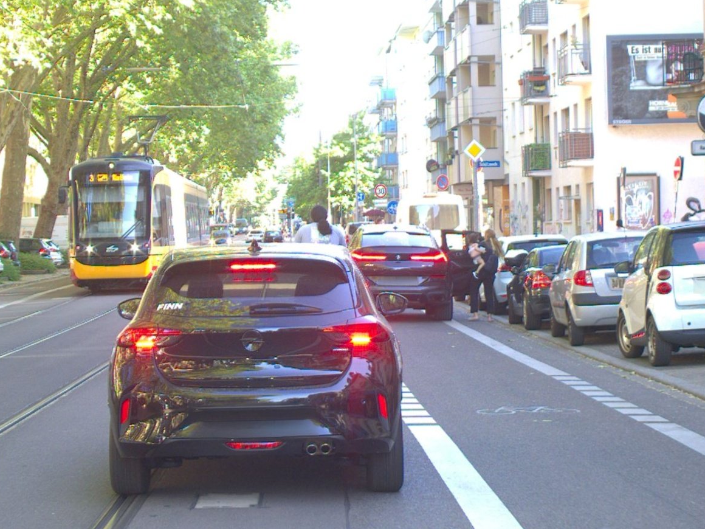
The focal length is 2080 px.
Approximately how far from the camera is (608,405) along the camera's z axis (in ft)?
60.0

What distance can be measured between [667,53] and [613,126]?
3292mm

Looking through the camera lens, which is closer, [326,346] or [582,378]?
[326,346]

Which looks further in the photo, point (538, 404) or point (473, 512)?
point (538, 404)

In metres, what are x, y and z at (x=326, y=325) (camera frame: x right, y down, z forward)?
(-0.14, 0.33, 11.29)

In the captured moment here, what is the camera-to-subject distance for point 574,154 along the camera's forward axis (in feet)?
251

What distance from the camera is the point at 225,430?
442 inches

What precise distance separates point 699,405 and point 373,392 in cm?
751

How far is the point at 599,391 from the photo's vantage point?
19.9 meters

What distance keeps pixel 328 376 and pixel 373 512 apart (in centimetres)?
77

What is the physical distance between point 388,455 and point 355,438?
197 mm

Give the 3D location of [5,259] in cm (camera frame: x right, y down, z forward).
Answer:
(-1150, -15, 6878)

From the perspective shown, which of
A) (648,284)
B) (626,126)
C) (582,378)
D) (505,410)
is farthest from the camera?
(626,126)

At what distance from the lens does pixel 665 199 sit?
2574 inches

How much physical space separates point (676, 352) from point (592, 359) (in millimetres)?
2884

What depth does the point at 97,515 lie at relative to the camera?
11364 mm

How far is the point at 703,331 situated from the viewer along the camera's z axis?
2241 centimetres

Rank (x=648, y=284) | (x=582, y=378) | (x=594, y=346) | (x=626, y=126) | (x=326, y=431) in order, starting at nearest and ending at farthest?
(x=326, y=431)
(x=582, y=378)
(x=648, y=284)
(x=594, y=346)
(x=626, y=126)

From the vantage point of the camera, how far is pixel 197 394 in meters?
11.4

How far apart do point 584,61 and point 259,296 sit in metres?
56.4

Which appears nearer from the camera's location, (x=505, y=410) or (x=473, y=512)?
(x=473, y=512)

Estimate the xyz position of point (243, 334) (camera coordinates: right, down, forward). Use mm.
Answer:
(-591, 377, 11295)

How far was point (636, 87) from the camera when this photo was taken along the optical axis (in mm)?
64942
